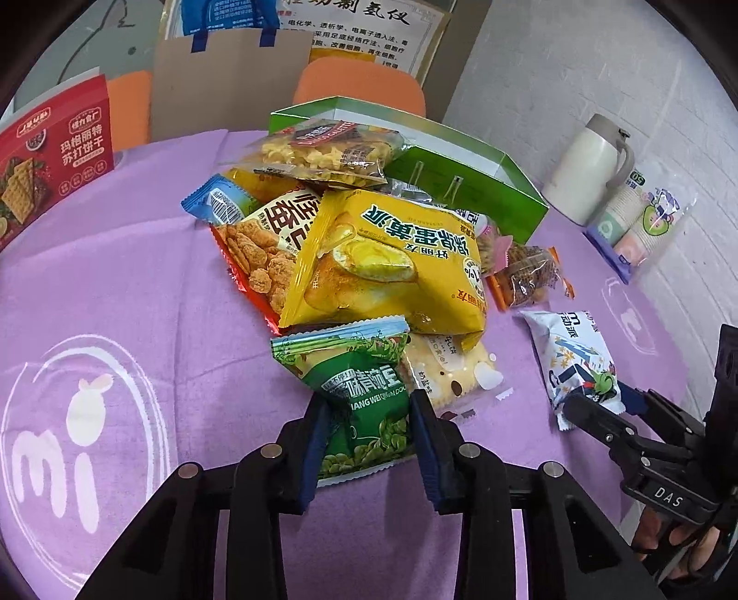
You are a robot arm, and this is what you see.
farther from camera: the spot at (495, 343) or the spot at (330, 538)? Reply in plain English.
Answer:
The spot at (495, 343) sits farther back.
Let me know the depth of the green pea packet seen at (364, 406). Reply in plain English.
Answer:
That's 10.0 cm.
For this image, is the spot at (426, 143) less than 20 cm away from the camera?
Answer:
Nope
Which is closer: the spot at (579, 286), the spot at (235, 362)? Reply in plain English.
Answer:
Looks like the spot at (235, 362).
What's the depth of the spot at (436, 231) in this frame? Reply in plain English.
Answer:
It's roughly 13.0 cm from the lens.
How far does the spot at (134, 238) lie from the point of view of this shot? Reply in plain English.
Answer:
Maybe 15.6 cm.
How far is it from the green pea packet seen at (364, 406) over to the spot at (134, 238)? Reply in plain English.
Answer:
roughly 21.2 cm
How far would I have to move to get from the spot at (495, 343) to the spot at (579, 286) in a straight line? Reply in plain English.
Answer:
Approximately 20.9 cm.
